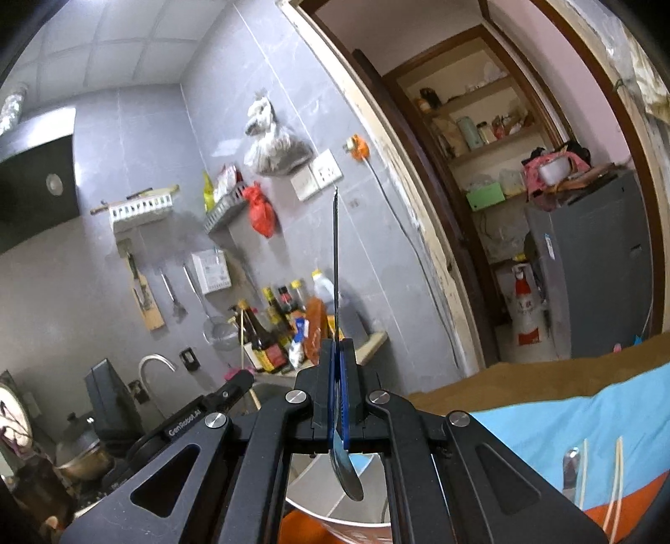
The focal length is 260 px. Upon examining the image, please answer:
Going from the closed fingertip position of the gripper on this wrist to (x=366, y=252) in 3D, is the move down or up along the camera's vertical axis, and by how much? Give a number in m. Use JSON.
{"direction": "up", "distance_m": 0.112}

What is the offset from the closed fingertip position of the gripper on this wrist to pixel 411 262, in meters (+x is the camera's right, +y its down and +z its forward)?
(0.203, -0.080, 0.514)

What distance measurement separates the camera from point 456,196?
1.509 m

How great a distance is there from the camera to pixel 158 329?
750 millimetres

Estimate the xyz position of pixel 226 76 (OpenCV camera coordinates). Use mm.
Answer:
(-445, -853, 762)

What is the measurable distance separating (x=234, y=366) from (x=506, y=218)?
1.837 metres

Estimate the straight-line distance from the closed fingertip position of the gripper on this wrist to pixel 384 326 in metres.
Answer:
0.658

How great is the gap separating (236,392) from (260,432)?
17.2cm

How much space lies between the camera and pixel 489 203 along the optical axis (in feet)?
4.541

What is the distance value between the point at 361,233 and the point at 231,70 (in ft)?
2.918

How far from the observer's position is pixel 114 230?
663 millimetres

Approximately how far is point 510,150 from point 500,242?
2.190 ft

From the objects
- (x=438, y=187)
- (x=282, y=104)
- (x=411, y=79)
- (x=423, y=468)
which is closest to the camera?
(x=423, y=468)

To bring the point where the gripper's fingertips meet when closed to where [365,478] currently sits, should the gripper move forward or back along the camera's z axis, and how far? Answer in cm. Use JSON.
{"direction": "forward", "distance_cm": 3.6}

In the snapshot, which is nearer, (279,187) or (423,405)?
(423,405)

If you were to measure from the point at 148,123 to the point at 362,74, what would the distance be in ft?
3.319

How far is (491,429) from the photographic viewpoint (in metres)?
0.227

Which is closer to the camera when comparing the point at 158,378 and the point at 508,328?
the point at 158,378

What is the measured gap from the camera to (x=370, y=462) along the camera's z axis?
0.171 meters

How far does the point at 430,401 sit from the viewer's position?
34.6 cm

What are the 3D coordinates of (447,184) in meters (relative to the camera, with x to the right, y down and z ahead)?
(0.755, -0.626, 1.501)

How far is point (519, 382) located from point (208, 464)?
1.260 ft

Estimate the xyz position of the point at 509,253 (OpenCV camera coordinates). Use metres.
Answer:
(1.226, -0.181, 1.477)

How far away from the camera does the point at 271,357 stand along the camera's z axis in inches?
31.71

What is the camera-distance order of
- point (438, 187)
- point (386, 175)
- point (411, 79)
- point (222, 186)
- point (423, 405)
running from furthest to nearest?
point (411, 79) → point (438, 187) → point (222, 186) → point (386, 175) → point (423, 405)

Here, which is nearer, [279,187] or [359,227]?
[359,227]

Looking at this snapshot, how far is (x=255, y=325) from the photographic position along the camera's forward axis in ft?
2.704
